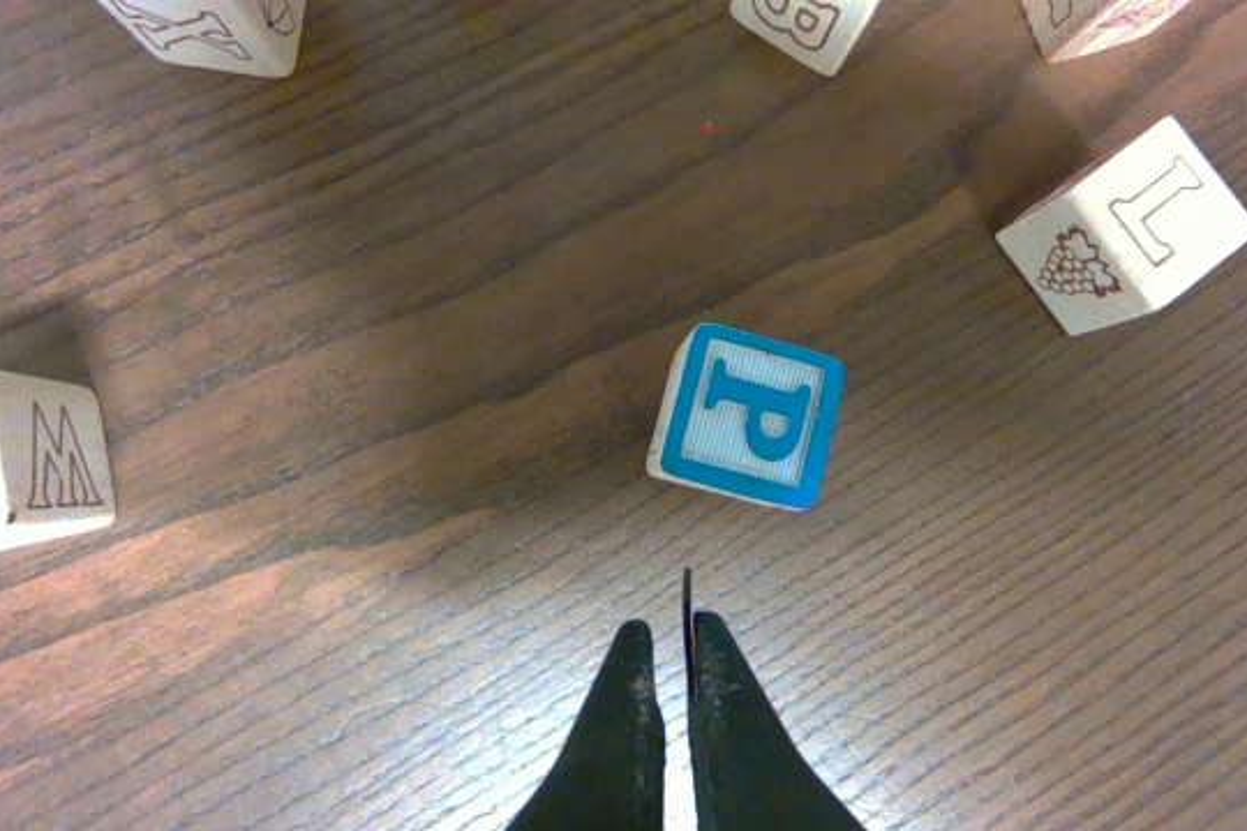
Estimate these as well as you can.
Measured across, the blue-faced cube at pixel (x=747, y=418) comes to 32 millimeters.
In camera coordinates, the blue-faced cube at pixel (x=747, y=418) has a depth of 138 millimeters.
